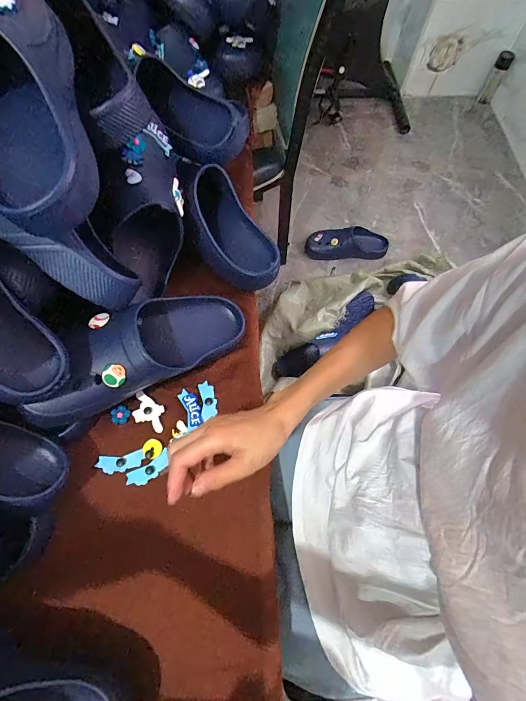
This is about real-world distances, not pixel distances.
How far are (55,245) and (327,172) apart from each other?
1.495 meters

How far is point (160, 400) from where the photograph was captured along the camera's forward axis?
1.640 feet

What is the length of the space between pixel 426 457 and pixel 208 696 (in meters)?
0.342

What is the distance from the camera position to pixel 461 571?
0.956 ft

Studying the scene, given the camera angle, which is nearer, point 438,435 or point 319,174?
point 438,435

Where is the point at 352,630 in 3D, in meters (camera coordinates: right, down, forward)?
(0.112, 0.348, 0.444)

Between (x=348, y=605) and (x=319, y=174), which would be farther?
(x=319, y=174)

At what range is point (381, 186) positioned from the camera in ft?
5.073

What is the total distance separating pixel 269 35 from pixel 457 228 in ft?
3.474

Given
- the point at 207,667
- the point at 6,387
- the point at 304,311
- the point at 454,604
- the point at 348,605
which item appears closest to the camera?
the point at 454,604

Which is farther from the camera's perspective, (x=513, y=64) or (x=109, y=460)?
(x=513, y=64)

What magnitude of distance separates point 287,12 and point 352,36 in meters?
1.063

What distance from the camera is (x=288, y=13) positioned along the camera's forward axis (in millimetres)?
766

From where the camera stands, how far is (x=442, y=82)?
5.585 feet

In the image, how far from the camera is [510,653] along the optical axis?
0.743ft

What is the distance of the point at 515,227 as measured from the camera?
1.480m

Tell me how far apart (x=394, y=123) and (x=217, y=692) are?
2.036 meters

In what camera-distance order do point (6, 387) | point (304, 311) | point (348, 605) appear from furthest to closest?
point (304, 311) > point (348, 605) > point (6, 387)

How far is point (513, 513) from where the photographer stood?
23.7 cm

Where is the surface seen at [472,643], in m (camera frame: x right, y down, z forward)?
(0.145, 0.203, 0.246)

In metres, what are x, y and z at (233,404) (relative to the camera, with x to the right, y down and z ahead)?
(-0.042, 0.076, 0.505)

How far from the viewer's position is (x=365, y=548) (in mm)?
457

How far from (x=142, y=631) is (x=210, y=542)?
115 mm
